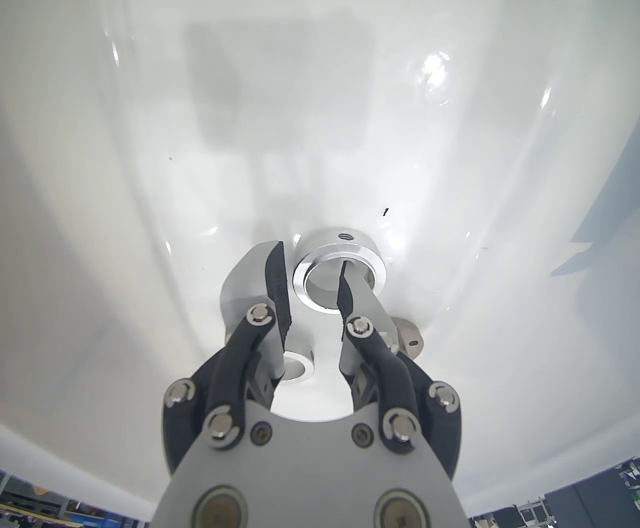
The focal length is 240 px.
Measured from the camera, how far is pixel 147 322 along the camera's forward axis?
0.17 meters

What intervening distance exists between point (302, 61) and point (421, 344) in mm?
174

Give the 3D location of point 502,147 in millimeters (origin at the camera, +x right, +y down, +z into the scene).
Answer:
(85, -54, 101)

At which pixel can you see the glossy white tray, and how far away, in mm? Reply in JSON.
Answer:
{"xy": [149, 149], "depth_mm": 98}

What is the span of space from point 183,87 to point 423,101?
0.304 feet

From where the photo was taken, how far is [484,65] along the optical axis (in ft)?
0.27

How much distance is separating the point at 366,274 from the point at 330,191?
4.9 cm

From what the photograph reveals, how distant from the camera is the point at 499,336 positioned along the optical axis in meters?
0.18

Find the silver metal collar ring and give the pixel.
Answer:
[363,246]

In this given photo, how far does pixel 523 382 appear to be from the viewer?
235mm

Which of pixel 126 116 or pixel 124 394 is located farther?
pixel 124 394

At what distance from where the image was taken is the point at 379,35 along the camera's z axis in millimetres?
78

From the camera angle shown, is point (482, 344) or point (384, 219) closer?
point (384, 219)

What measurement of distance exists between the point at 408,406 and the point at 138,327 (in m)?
0.18

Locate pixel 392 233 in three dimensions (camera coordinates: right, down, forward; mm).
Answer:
(43, -18, 126)

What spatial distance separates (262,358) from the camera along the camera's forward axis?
0.08 metres

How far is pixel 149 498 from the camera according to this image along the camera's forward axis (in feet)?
0.41

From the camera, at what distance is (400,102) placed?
0.298 ft

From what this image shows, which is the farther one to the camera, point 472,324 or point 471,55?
point 472,324
